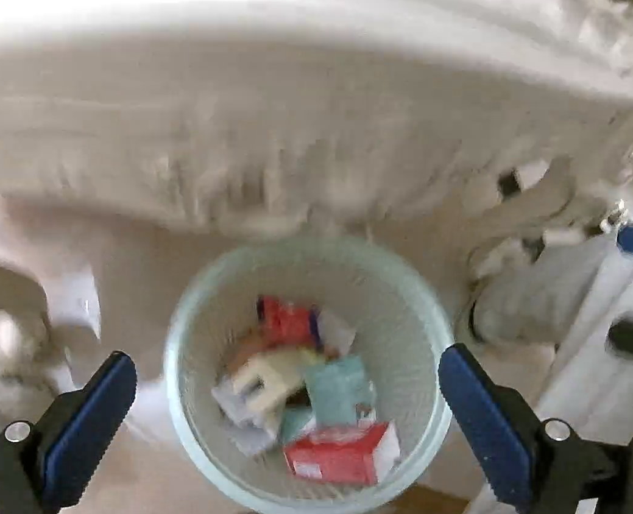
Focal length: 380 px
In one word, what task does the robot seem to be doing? Grasping
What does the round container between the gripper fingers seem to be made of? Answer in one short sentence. It seems to be made of translucent plastic.
What's the camera's distance to the point at (368, 153)? Use cm. A rough figure will do. Roughly 21 centimetres.
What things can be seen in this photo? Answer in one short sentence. There are two dark gripper fingers, a round bin holding red, teal, cream and white items, and pale fabric behind it.
